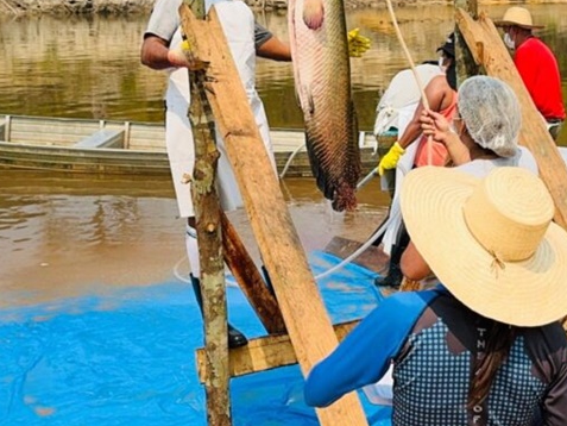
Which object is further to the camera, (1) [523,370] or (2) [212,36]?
(2) [212,36]

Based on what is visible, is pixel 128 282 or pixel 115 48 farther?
pixel 115 48

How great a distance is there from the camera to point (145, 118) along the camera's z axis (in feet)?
62.1

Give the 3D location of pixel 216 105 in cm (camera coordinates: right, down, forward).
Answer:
(-27, -45, 455)

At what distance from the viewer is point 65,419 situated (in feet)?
18.3

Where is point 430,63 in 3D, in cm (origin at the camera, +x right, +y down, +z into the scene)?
(101, -102, 748)

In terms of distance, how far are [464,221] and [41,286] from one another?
724 cm

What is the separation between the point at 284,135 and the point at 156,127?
6.64 feet

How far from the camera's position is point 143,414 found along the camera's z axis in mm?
5565

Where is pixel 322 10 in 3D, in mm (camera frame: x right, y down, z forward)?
(158, -815, 4396)

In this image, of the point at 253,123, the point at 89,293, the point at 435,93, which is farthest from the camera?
the point at 89,293

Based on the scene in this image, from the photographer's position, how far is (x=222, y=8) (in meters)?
5.02

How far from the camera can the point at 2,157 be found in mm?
14726

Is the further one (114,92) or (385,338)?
(114,92)

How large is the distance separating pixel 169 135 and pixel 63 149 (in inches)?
375

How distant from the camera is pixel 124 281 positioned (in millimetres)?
9304

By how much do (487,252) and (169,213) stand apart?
9892 millimetres

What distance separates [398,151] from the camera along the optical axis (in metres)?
6.98

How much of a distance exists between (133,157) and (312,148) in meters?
9.48

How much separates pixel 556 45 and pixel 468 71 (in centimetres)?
2447

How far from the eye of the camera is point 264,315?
17.6 feet

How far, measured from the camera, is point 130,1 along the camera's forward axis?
3996cm

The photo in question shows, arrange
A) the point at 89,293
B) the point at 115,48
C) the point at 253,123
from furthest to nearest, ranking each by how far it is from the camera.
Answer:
the point at 115,48 → the point at 89,293 → the point at 253,123
